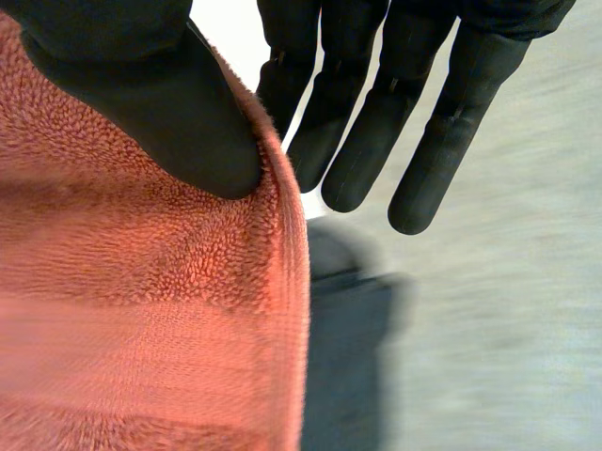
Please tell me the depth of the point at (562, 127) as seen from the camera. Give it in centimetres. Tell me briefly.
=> It's roughly 49 cm from the lens.
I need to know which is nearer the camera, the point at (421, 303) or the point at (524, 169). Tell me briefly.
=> The point at (524, 169) is nearer.
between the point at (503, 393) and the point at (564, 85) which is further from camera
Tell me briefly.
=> Probably the point at (503, 393).
